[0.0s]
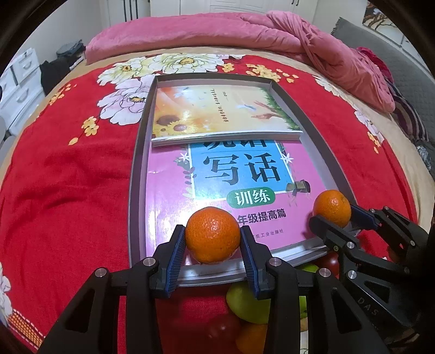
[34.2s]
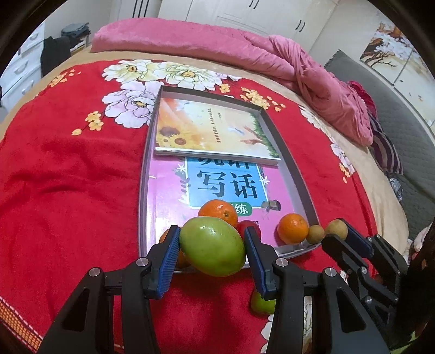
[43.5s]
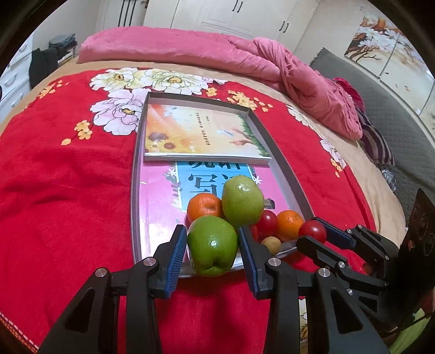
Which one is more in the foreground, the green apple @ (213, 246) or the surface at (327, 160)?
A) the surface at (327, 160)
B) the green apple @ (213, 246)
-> B
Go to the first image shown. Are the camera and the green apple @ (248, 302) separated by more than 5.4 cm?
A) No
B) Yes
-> B
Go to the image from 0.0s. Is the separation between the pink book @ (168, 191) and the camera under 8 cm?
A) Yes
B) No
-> B
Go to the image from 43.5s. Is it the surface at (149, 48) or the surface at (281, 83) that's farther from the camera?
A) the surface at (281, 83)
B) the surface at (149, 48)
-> A
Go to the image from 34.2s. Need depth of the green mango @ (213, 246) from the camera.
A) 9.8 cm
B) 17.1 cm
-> A
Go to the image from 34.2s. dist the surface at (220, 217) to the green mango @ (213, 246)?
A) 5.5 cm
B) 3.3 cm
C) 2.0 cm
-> A
